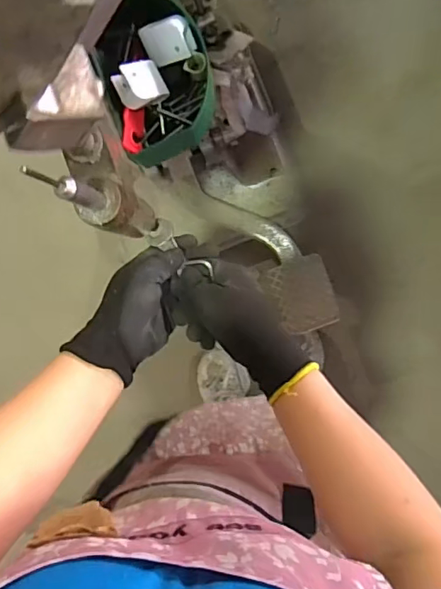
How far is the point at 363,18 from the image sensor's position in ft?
4.261

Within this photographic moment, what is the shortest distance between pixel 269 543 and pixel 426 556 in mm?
125

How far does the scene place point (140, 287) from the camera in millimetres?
442

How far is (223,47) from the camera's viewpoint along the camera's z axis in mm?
807

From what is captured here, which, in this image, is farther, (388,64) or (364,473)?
(388,64)

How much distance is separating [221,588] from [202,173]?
106.8 centimetres

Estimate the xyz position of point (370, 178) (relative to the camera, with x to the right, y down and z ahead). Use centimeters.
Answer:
(38.8, -30.0, 133.9)

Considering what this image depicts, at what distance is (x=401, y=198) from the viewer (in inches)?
53.01

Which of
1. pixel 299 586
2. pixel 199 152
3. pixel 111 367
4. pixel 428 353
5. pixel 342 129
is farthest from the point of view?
pixel 428 353

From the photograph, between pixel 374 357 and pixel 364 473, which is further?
pixel 374 357

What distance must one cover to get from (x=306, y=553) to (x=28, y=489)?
0.198 meters

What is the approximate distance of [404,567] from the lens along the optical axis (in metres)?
0.340

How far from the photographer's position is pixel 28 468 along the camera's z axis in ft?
1.196

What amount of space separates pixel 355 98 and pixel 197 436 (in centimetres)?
90.5

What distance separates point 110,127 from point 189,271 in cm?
14.8

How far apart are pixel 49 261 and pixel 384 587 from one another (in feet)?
6.268

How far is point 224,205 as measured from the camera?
1.158 m

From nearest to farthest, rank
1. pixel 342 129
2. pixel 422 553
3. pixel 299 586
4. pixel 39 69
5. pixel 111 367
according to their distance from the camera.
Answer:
pixel 39 69
pixel 299 586
pixel 422 553
pixel 111 367
pixel 342 129

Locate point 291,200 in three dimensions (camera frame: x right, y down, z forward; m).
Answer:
(0.172, -0.228, 1.241)

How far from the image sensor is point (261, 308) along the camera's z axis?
0.429 meters

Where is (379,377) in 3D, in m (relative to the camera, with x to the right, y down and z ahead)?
(0.487, 0.254, 1.595)

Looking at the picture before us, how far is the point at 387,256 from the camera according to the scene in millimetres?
1442

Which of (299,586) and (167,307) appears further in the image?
(167,307)
